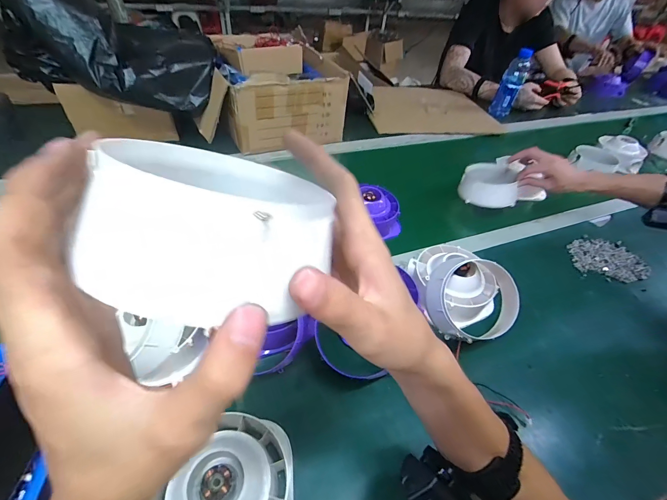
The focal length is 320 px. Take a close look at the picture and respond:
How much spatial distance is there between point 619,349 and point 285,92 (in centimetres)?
80.5

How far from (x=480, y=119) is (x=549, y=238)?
57.6 centimetres

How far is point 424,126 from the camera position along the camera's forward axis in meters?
1.12

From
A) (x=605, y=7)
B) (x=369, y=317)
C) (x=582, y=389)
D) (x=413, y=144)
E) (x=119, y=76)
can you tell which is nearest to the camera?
(x=369, y=317)

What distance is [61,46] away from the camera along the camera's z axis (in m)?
0.57

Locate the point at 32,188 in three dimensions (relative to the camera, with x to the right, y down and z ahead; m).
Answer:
(-0.102, -0.021, 0.107)

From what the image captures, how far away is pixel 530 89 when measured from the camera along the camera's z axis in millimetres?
1139

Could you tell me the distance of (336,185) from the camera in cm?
18.3

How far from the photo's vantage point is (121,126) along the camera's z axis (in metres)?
0.75

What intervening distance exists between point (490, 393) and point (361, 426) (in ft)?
0.62

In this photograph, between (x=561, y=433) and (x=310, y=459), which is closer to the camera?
(x=310, y=459)

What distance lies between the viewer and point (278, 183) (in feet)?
0.71

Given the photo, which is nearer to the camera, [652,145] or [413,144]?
[413,144]

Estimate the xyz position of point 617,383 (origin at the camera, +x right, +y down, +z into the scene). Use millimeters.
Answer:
(414, 196, 466)

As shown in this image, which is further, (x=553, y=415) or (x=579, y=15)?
(x=579, y=15)

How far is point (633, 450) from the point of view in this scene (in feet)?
1.33

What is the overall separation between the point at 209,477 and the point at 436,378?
0.24 m

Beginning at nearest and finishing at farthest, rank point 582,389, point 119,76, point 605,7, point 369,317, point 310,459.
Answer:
1. point 369,317
2. point 310,459
3. point 582,389
4. point 119,76
5. point 605,7

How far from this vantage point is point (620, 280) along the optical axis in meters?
0.61

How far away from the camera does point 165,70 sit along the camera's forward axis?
0.65 meters

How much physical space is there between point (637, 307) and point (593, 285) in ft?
0.26

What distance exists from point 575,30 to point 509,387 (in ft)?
6.97

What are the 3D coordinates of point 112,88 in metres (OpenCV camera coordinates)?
(-0.430, -0.314, 0.614)
